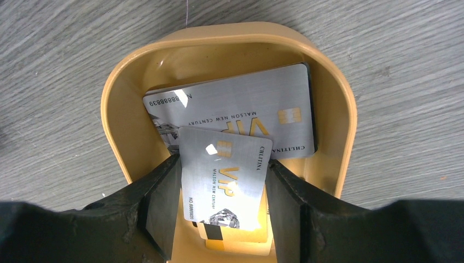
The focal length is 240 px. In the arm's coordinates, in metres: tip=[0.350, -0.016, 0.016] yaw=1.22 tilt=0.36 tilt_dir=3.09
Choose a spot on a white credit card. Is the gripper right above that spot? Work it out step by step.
White credit card: pixel (224, 158)
Going straight down, the gripper lands at: (224, 163)
Error right in the picture ~ 0.002 m
Error up in the picture ~ 0.012 m
Picture right, in the arm's axes = (cos(yaw), sin(yaw)) = (cos(1.22), sin(1.22)) = (0.344, 0.939)
Picture up, in the arm's axes = (-sin(yaw), cos(yaw)) = (-0.939, 0.344)
Move = error right * picture right + error up * picture up = 0.002 * (0.344, 0.939) + 0.012 * (-0.939, 0.344) = (-0.011, 0.006) m
Target = tip + move = (0.350, -0.016) + (-0.011, 0.006) = (0.339, -0.010) m
Distance to move = sqrt((-0.011)**2 + 0.006**2) = 0.013 m
Lined up (within 0.02 m)? 0.013 < 0.02, so yes
